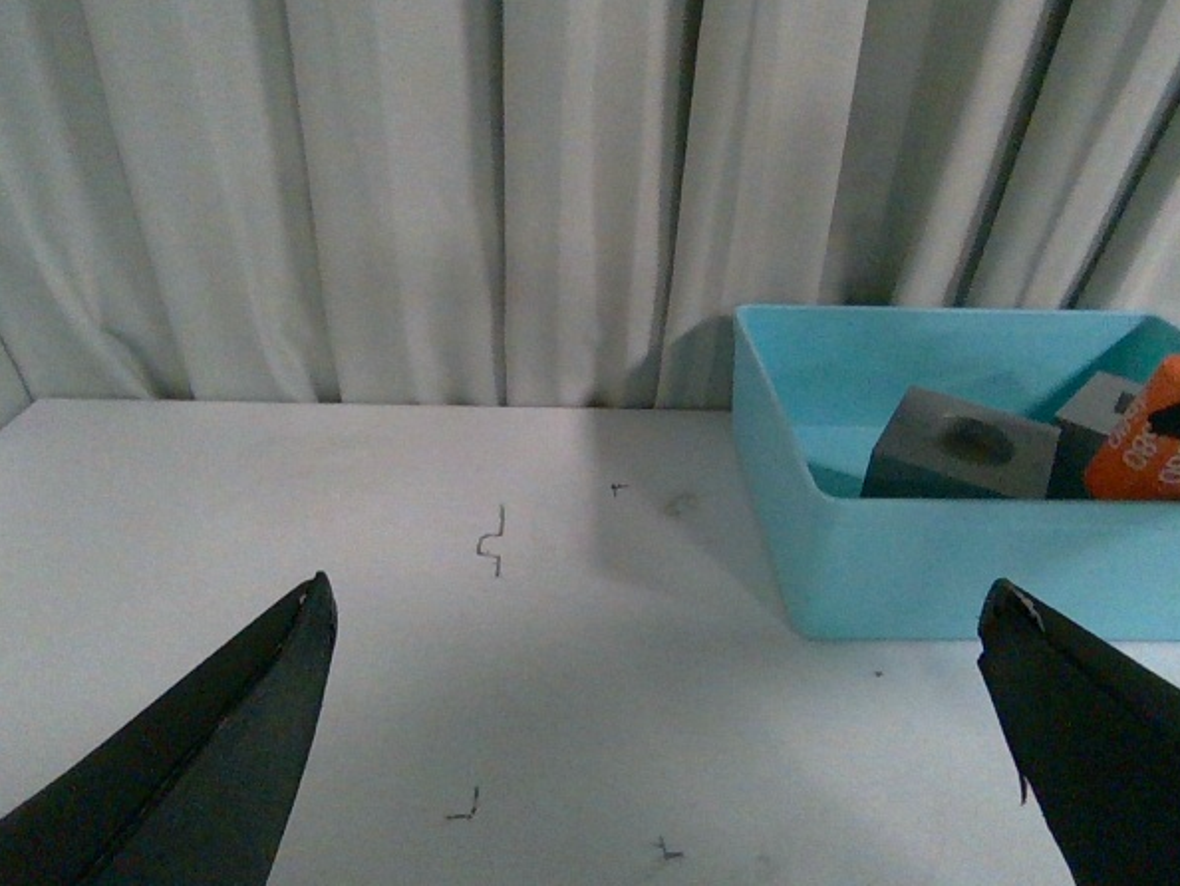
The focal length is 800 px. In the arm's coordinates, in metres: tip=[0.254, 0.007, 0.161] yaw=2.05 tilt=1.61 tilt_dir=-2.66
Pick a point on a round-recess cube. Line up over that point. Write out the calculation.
Round-recess cube: pixel (964, 449)
Where the gripper would land: below the picture
Offset right in the picture ≈ 0.226 m
Offset up in the picture ≈ 0.316 m
Picture right, in the arm's axes = (cos(yaw), sin(yaw)) = (cos(2.05), sin(2.05)) = (-0.461, 0.887)
Picture up, in the arm's axes = (-sin(yaw), cos(yaw)) = (-0.887, -0.461)
Move = offset right * picture right + offset up * picture up = 0.226 * (-0.461, 0.887) + 0.316 * (-0.887, -0.461) = (-0.384, 0.055) m
New position = tip + move = (0.254, 0.007) + (-0.384, 0.055) = (-0.130, 0.062) m
Length of the move = sqrt((-0.384)^2 + 0.055^2) = 0.388 m
Lined up before the move (within 0.02 m)? 0.388 >= 0.02, so no
